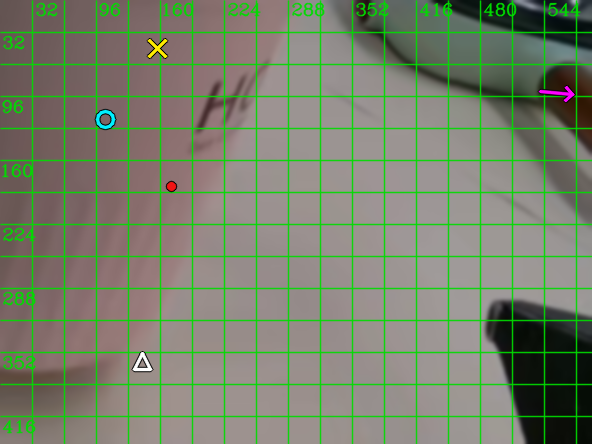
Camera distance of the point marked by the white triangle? 22.0 centimeters
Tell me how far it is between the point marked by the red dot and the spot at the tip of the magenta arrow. 33.2 centimeters
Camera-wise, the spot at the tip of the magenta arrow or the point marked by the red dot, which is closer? the point marked by the red dot
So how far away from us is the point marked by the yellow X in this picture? 13.7 centimeters
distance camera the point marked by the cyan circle 14.3 centimeters
